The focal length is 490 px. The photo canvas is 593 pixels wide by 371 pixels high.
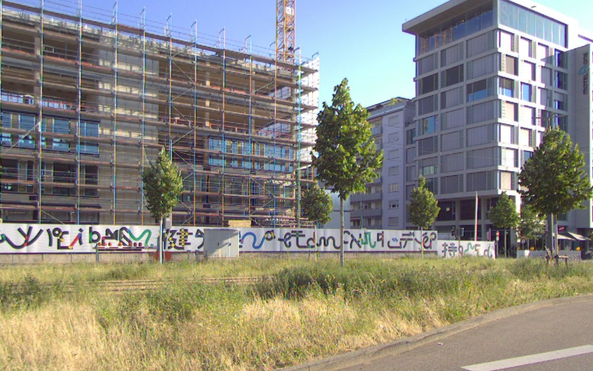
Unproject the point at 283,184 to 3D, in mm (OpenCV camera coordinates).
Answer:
(-1573, -135, 55713)

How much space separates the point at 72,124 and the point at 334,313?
40690mm

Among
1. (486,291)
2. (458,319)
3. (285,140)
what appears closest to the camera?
(458,319)

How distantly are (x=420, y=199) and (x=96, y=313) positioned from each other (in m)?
33.1

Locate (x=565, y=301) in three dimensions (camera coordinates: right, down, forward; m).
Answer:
(6.13, 2.58, 11.78)

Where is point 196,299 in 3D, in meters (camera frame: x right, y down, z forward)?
(-1.51, 1.64, 7.20)

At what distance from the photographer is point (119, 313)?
713cm

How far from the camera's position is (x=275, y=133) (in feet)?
181

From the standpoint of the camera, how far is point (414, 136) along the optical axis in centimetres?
8178

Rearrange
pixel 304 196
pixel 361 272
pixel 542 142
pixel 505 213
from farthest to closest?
pixel 505 213 → pixel 304 196 → pixel 542 142 → pixel 361 272

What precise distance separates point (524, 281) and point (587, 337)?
7.16 metres

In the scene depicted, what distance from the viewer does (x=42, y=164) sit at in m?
40.6

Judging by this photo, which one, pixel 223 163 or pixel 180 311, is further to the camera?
pixel 223 163

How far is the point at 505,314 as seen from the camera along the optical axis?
377 inches

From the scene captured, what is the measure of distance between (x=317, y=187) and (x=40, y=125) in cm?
2522

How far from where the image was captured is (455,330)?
7.74 m

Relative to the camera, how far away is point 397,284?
35.5 feet

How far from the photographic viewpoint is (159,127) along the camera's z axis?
4769cm

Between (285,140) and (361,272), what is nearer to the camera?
(361,272)

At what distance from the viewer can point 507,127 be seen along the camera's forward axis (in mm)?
72821

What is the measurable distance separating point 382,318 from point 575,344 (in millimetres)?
2606

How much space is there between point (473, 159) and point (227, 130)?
39.2 metres

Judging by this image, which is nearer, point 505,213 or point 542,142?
point 542,142
